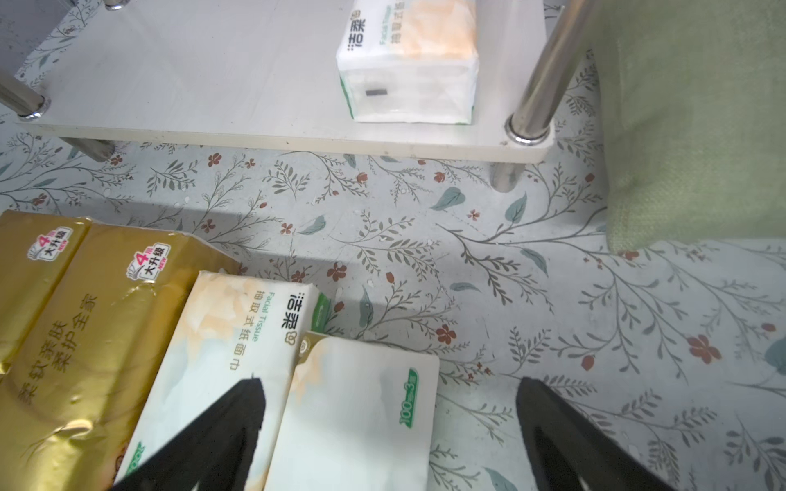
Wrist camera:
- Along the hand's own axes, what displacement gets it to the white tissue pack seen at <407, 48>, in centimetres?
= 0.9 to the right, 11.0 up, 13.2 forward
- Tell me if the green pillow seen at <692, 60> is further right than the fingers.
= yes
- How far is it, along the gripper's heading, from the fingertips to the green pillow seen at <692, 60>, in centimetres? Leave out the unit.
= 14.1
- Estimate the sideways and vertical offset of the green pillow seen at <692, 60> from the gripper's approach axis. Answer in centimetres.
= 18.8 to the right, 10.6 up
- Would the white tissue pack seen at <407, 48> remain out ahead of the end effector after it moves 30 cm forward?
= no
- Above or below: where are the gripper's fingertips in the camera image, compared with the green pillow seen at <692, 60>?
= below
